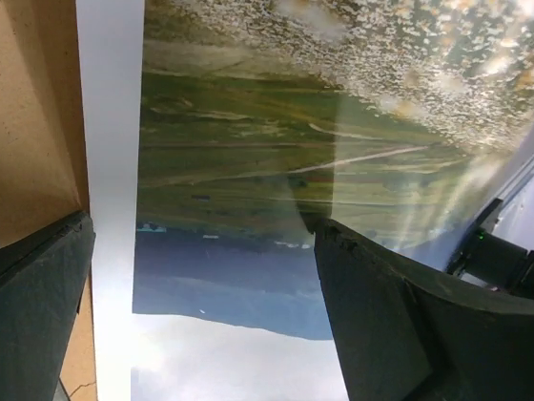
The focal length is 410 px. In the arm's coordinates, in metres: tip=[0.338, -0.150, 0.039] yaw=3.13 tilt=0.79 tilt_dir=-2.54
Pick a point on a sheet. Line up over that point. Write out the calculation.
Sheet: pixel (300, 126)
Where the gripper would land: (195, 221)
Gap right in the image: about 0.029 m
Gap up in the image: about 0.035 m
Image right, in the arm's axes = (cos(yaw), sin(yaw)) = (cos(3.13), sin(3.13)) = (-1.000, 0.012)
Image up, in the arm's axes = (-sin(yaw), cos(yaw)) = (-0.012, -1.000)
Move = gap right * image right + gap up * image up = 0.029 * (-1.000, 0.012) + 0.035 * (-0.012, -1.000) = (-0.029, -0.035) m
New position = tip + move = (0.338, -0.150) + (-0.029, -0.035) = (0.309, -0.185) m
Distance to move = sqrt((-0.029)^2 + (-0.035)^2) = 0.045 m
Lined up already (within 0.02 m)? 0.045 >= 0.02, so no
